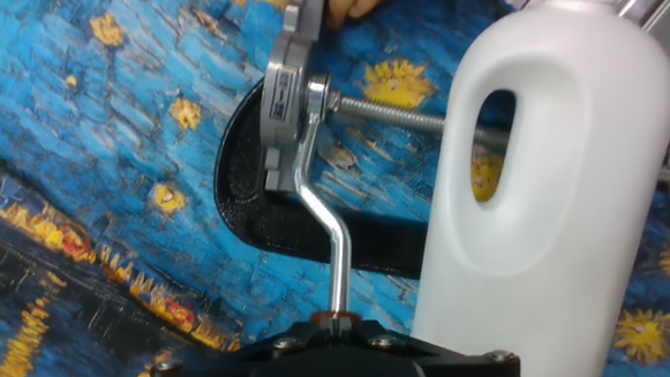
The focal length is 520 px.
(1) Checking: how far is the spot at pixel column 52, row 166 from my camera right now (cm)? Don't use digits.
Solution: Forty-one centimetres.
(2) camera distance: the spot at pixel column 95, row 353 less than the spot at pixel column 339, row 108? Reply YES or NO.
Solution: NO.
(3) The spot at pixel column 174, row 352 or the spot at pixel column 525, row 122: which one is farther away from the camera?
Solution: The spot at pixel column 174, row 352.
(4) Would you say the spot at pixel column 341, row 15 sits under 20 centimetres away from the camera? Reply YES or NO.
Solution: NO.
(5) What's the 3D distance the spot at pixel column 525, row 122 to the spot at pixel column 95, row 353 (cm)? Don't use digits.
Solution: Thirty-nine centimetres.
